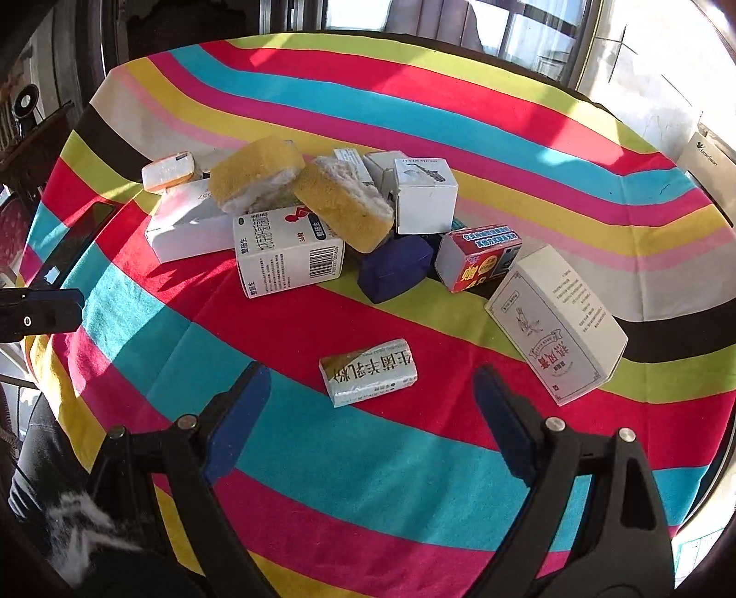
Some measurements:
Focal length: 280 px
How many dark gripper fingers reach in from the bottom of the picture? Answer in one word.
Two
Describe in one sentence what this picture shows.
A gripper's two dark fingers reach over a colourful table where various boxes, sponge-like blocks and a small wrapped packet with Chinese writing are laid out in sunlight.
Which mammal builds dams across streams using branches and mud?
The beaver
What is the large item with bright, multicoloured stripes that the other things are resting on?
It is a striped tablecloth.
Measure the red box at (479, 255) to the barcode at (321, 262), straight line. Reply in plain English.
I get 10.2 cm.
